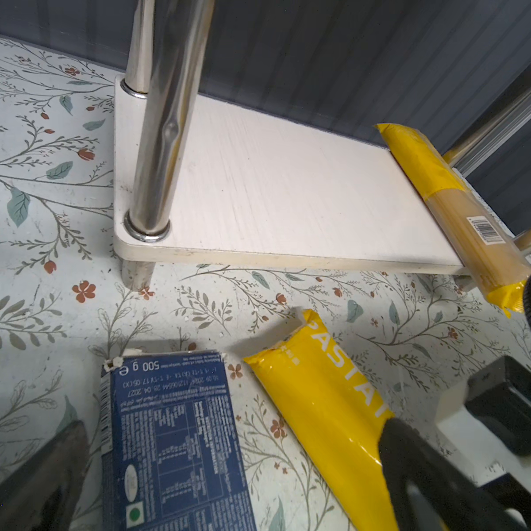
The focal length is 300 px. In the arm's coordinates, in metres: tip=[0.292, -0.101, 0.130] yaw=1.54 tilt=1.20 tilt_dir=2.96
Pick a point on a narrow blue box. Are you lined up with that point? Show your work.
Narrow blue box: pixel (177, 442)
Going straight down, the gripper lands at: (176, 472)
Error right in the picture ≈ -0.001 m
Error up in the picture ≈ 0.013 m
Picture right, in the arm's axes = (cos(yaw), sin(yaw)) = (cos(1.54), sin(1.54)) = (0.031, 1.000)
Picture up, in the arm's axes = (-sin(yaw), cos(yaw)) = (-1.000, 0.031)
Move = error right · picture right + error up · picture up = -0.001 · (0.031, 1.000) + 0.013 · (-1.000, 0.031) = (-0.013, -0.001) m
Goal = tip + move = (0.292, -0.101) + (-0.013, -0.001) = (0.279, -0.102) m
Length of the move = √((-0.013)² + (-0.001)²) = 0.013 m
Lined up (within 0.02 m)? 0.013 < 0.02, so yes
